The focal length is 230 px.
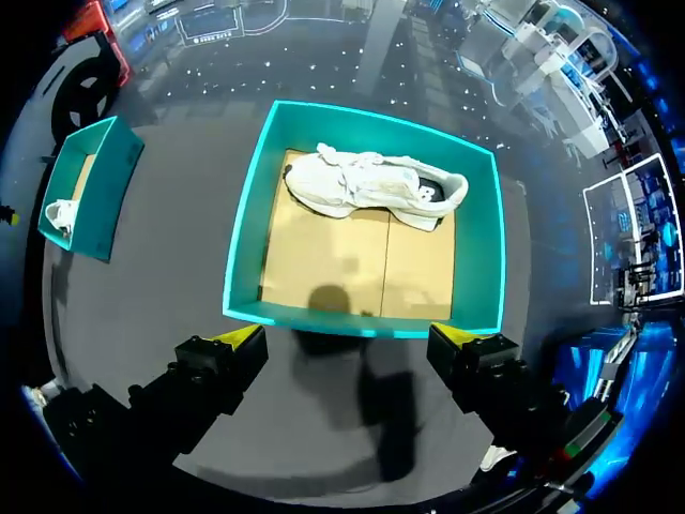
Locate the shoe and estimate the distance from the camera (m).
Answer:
(368, 184), 0.310 m

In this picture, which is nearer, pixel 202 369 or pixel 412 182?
pixel 202 369

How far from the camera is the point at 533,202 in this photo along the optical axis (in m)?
0.492

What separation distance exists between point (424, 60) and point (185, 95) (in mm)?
742

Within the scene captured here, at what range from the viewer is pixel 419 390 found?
14.48 inches

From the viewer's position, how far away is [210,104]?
404 millimetres

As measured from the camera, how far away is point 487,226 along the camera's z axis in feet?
1.063

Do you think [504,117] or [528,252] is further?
[504,117]

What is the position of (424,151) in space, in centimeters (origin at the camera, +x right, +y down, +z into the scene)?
(13.3, -16.3, 35.1)

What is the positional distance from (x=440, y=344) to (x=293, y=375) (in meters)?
0.332

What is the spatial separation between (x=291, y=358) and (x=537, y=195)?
30.75 inches

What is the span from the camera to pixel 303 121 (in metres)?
0.315

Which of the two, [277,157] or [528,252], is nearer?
[277,157]

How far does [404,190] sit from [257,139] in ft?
1.031

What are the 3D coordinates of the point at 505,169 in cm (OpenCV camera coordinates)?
(44.0, -21.3, 49.2)

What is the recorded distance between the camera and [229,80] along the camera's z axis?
1.383ft

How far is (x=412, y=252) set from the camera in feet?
1.313

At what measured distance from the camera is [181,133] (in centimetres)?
38.2

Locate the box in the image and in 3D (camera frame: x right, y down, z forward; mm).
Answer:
[245,252], at (-128, 7, 267)
